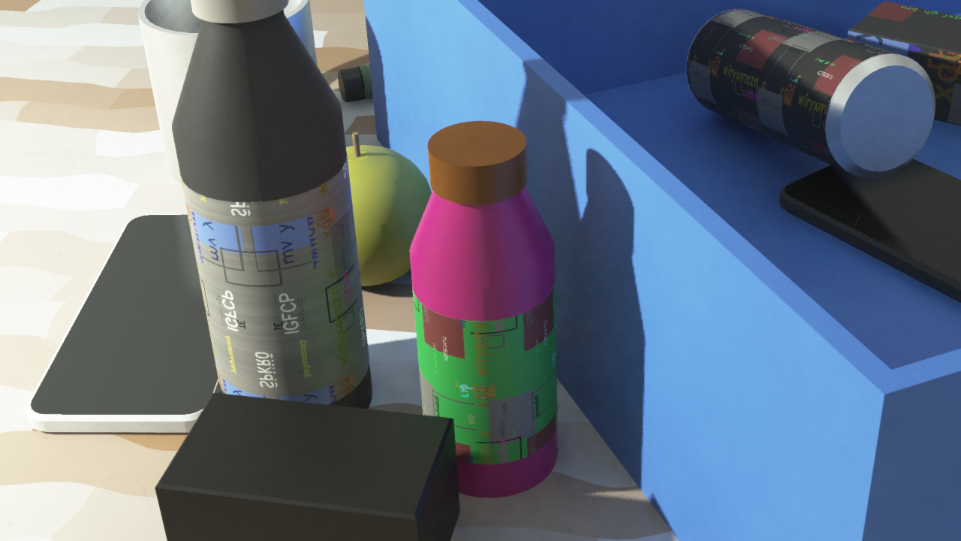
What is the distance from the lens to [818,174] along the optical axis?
23.75 inches

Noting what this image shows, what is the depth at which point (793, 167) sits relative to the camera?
2.055ft

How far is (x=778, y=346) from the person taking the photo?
13.26 inches

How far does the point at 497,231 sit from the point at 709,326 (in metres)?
0.07

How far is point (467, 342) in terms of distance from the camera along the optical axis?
41.4 cm

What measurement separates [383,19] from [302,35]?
3.9cm

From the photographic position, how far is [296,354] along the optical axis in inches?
17.90

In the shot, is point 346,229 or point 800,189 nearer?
point 346,229

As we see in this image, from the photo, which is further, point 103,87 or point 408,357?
point 103,87

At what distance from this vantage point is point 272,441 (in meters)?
0.41

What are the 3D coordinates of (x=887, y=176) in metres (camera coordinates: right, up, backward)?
(0.184, 0.042, -0.599)

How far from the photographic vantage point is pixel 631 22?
69.2 cm

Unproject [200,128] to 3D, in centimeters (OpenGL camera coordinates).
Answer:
(-8.7, 4.4, -41.5)

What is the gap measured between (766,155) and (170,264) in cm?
28.3

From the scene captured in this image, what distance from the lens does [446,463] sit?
0.42 meters

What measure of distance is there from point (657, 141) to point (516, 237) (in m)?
0.27

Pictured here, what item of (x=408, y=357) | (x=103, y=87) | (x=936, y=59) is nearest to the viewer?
(x=408, y=357)

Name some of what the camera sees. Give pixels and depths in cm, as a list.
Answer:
- can (813,91): 55.8 cm
- phone (134,342): 52.0 cm
